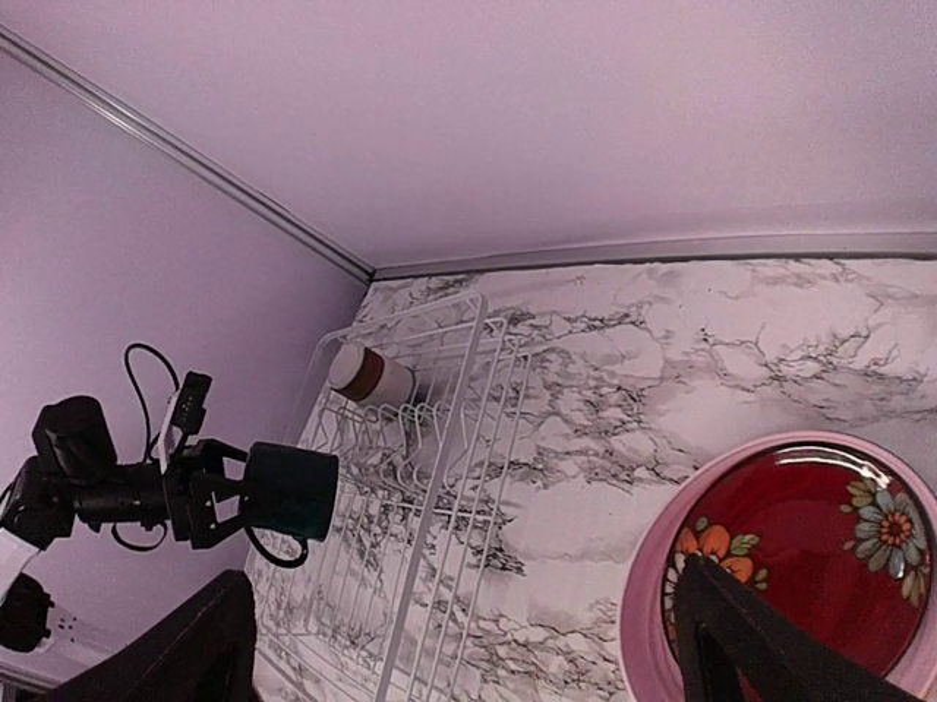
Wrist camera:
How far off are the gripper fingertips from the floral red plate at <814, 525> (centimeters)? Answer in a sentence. Right now, the floral red plate at <814, 525> is 24.3 cm from the gripper tips.
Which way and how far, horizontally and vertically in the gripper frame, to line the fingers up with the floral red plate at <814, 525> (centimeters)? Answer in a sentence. To center the floral red plate at <814, 525> on the tool axis, the gripper moves 20.0 cm right and 10.2 cm down.
